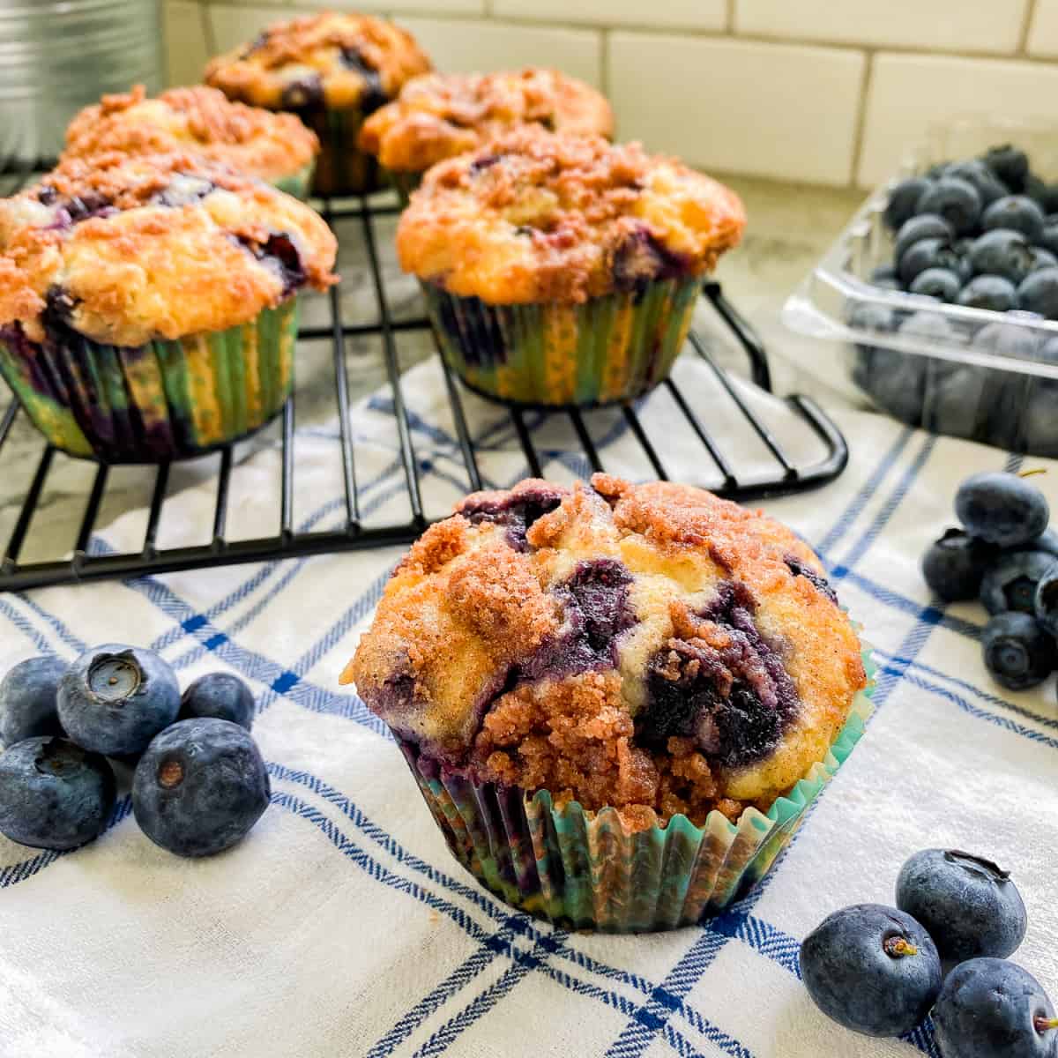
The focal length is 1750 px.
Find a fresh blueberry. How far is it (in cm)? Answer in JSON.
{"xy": [872, 969], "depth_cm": 24.1}
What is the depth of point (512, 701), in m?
0.249
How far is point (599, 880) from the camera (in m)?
0.255
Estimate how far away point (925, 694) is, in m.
0.303
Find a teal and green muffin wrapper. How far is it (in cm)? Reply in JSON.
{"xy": [618, 858], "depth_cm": 25.0}
